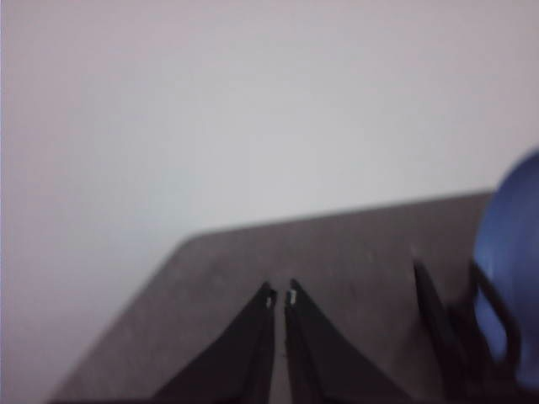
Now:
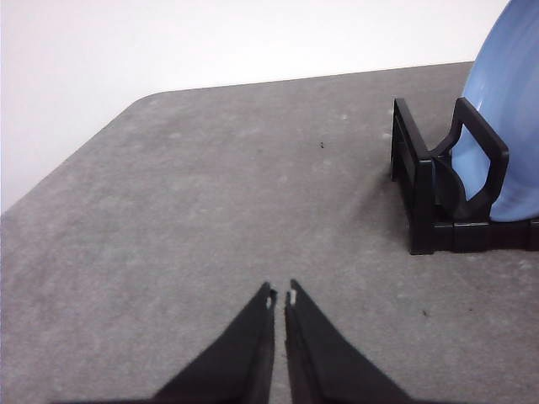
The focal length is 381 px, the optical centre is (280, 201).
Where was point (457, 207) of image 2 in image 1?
[485, 368]
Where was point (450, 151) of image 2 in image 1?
[472, 300]
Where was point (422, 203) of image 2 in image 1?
[451, 370]
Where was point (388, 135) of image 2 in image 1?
[413, 279]
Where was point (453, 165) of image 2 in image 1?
[476, 315]
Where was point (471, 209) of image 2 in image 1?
[497, 373]
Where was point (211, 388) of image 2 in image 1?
on the gripper
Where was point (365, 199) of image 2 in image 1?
[400, 353]
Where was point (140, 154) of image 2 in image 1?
[187, 302]
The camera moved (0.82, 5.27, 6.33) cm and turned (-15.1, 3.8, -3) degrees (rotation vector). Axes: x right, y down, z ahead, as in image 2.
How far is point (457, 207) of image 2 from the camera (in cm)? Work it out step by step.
In image 1: (485, 368)
Lens distortion: small
Corrected for the turn = (485, 368) rotated by (15.1, -3.8, 3) degrees = (434, 264)
Disparity in y = 264 - 207 = 57 px
Pixels from centre = 264 - 201 = 63 px
Depth = (focal length · move down - pixels from centre · move ahead) / disparity = (381 · 5.27 - 63 · 6.33) / 57 = (2007.87 - 398.79) / 57 = 1609.08 / 57 = 28.2 cm
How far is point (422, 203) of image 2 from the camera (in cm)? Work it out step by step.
In image 1: (451, 370)
Lens distortion: small
Corrected for the turn = (451, 370) rotated by (15.1, -3.8, 3) degrees = (404, 264)
Disparity in y = 264 - 203 = 61 px
Pixels from centre = 264 - 201 = 63 px
Depth = (focal length · move down - pixels from centre · move ahead) / disparity = (381 · 5.27 - 63 · 6.33) / 61 = (2007.87 - 398.79) / 61 = 1609.08 / 61 = 26.4 cm
